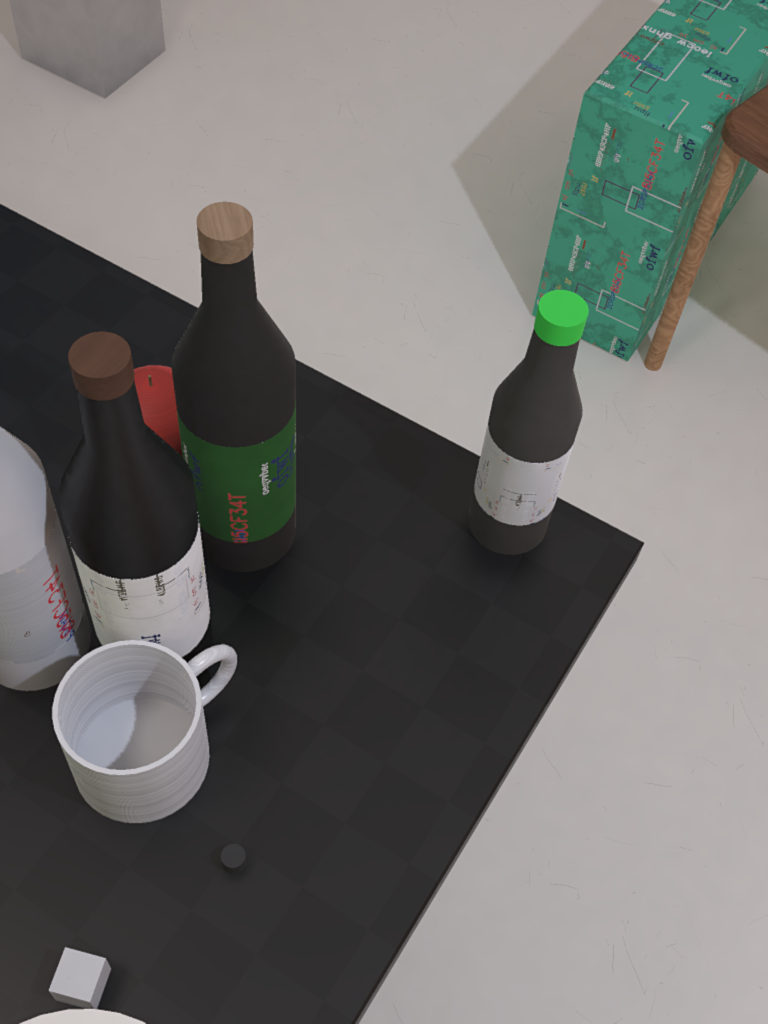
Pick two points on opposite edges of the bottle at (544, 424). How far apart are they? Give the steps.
True size ≈ 5.7 cm
Edges: (491, 409), (575, 434)
Size in the image = √((575 − 491)² + (434 − 409)²) = 88 px
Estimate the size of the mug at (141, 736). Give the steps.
True size ≈ 11.5 cm
Edges: (137, 822), (147, 641)
Size in the image = √((147 − 137)² + (822 − 641)²) = 181 px
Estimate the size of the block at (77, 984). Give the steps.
True size ≈ 2.9 cm
Edges: (71, 1004), (88, 954)
Size in the image = √((88 − 71)² + (1004 − 954)²) = 53 px
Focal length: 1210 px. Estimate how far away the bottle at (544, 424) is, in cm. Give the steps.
Depth = focal length × true size / size in the image = 1210 × 5.7 / 88 = 78.4 cm
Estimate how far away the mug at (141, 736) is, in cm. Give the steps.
Depth = focal length × true size / size in the image = 1210 × 11.5 / 181 = 76.9 cm
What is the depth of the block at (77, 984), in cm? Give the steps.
Depth = focal length × true size / size in the image = 1210 × 2.9 / 53 = 66.2 cm
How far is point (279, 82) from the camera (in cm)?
224.3
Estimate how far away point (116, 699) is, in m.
0.800
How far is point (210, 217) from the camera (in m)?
0.646
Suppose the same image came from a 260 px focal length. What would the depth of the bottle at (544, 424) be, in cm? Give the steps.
Depth = focal length × true size / size in the image = 260 × 5.7 / 88 = 16.8 cm
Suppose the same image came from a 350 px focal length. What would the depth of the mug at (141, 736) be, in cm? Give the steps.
Depth = focal length × true size / size in the image = 350 × 11.5 / 181 = 22.2 cm
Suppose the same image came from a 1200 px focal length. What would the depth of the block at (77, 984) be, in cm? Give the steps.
Depth = focal length × true size / size in the image = 1200 × 2.9 / 53 = 65.7 cm
